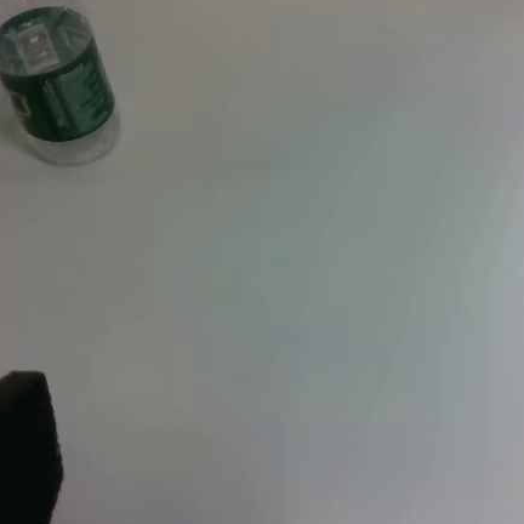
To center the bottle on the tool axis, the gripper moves 15 cm to the left and 3 cm up.
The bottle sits 37 cm from the camera.
